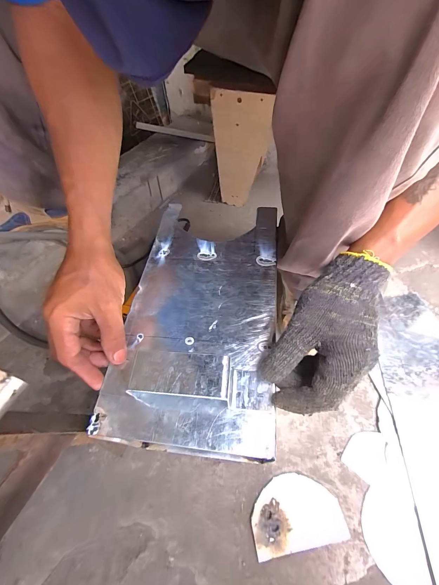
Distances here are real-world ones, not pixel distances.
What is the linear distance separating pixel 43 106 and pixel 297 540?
574 millimetres

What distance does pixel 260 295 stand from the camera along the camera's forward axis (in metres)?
0.33

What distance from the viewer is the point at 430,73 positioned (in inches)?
4.13

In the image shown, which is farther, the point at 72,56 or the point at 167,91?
the point at 167,91

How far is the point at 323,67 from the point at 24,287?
57.5 cm

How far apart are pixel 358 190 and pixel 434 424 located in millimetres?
423

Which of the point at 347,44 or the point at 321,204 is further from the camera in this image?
the point at 321,204

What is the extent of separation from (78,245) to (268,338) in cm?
22.2

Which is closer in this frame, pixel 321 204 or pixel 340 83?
pixel 340 83

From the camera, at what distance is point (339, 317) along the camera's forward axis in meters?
0.23

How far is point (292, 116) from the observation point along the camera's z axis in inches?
7.27

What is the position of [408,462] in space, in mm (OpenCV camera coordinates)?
(267, 240, 370)

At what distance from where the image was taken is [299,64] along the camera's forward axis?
0.14 m

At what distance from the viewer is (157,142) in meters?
0.72

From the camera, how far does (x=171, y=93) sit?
2.668ft

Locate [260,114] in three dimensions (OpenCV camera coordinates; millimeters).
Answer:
(76, -329, 485)

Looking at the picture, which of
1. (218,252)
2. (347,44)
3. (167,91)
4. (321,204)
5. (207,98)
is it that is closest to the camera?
(347,44)

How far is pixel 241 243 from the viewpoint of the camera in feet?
1.25

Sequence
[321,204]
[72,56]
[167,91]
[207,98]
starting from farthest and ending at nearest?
1. [167,91]
2. [207,98]
3. [72,56]
4. [321,204]

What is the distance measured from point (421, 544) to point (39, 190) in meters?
0.75

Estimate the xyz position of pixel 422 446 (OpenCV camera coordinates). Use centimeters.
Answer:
(29.4, 22.3, 38.0)

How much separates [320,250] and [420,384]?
1.152 feet

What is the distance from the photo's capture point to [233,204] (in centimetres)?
70.4
